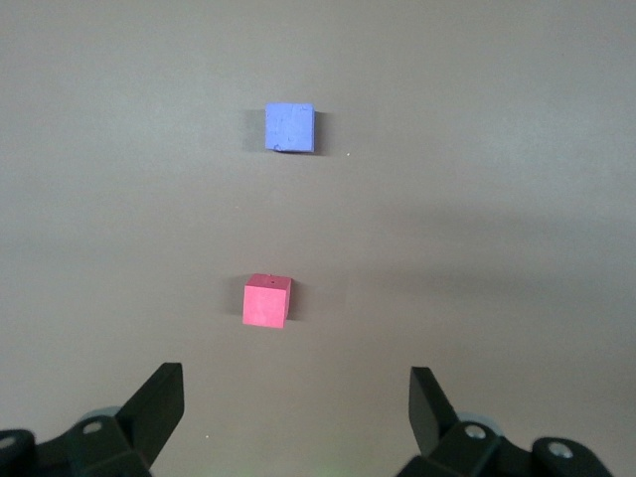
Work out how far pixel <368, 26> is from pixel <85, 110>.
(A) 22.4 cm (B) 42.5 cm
(B)

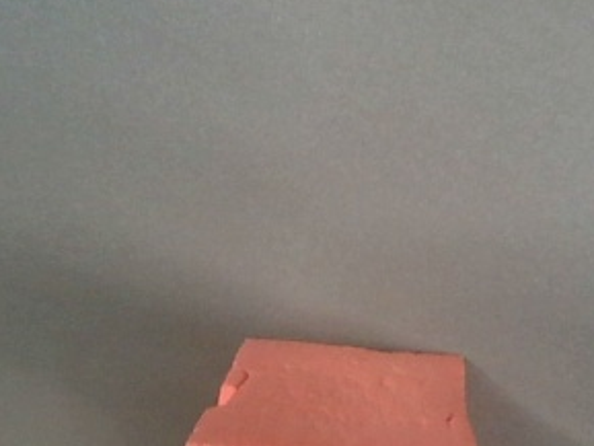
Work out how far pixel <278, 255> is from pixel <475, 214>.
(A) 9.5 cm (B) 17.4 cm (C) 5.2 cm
(C)

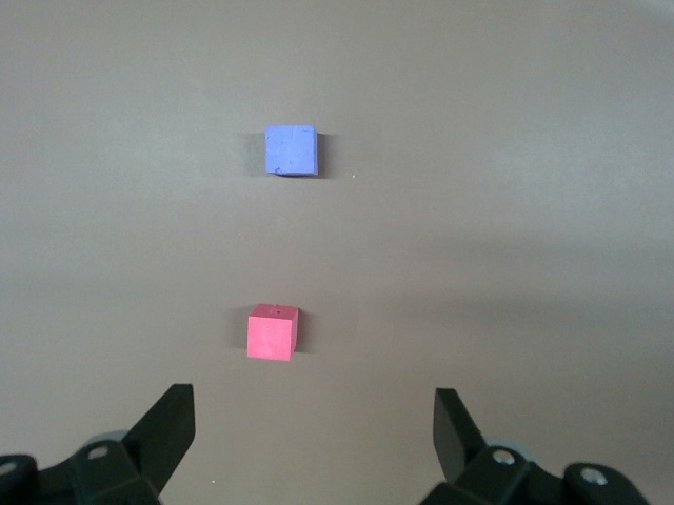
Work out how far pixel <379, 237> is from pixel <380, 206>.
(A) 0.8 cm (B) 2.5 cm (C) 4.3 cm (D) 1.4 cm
(C)

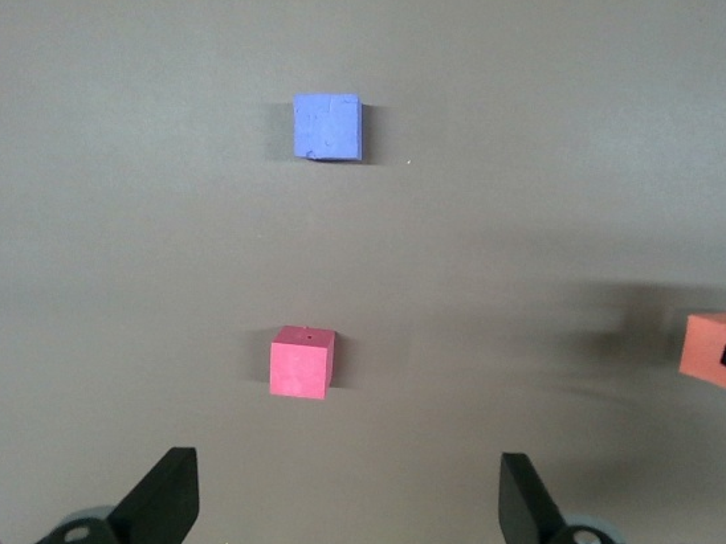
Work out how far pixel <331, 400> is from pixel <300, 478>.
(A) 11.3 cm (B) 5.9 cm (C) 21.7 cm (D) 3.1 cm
(A)

